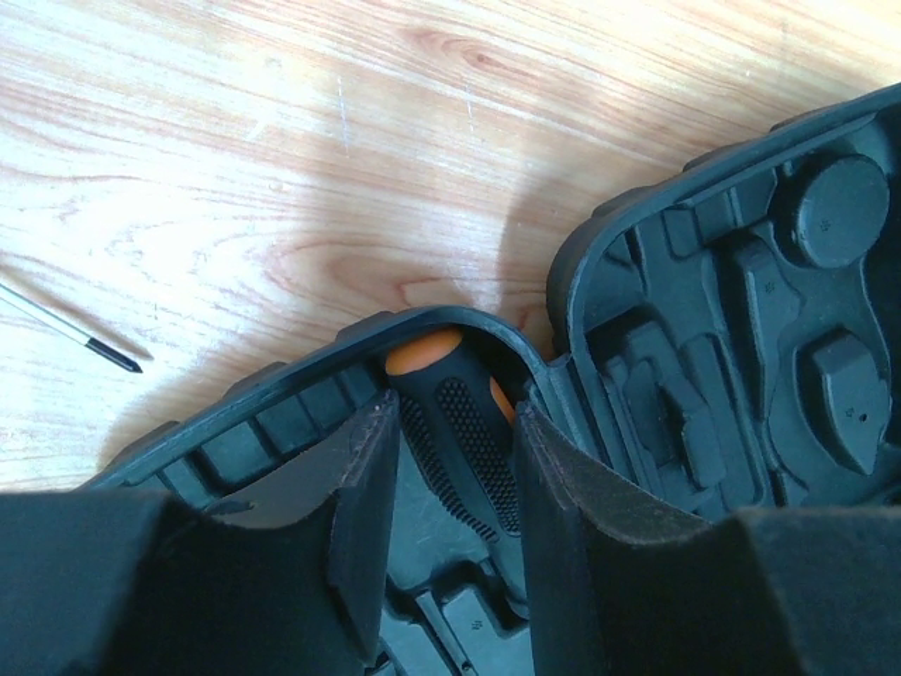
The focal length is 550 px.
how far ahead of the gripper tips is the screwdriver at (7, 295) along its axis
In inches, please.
0.5 inches.
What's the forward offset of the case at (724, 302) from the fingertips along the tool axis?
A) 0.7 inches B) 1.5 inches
B
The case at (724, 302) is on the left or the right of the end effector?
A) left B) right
B
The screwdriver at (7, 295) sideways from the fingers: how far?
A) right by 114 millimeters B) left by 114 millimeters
B
